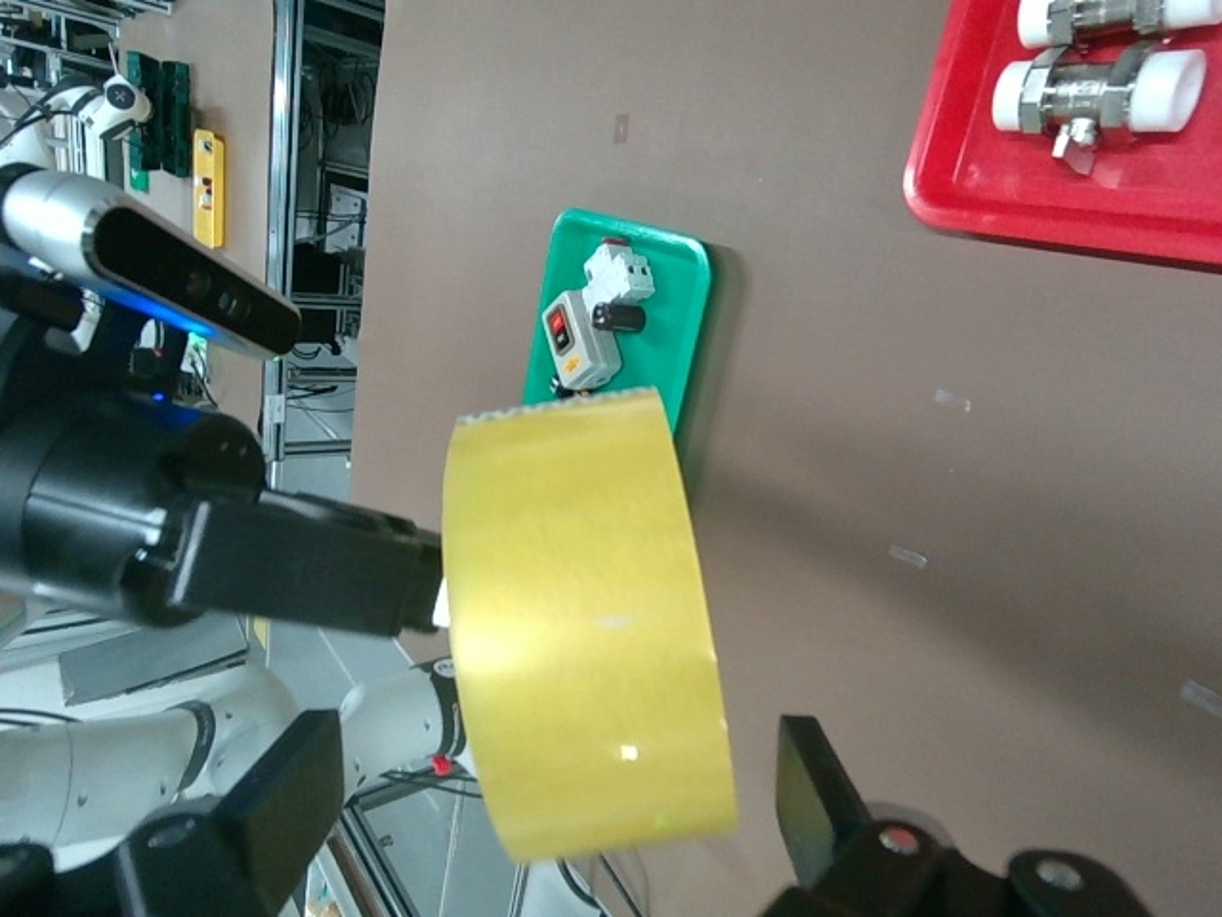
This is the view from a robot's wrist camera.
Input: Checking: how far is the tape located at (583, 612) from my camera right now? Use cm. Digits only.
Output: 14.8
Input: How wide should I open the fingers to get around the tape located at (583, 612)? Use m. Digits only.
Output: 0.053
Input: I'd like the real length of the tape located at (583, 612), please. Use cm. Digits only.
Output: 10.2
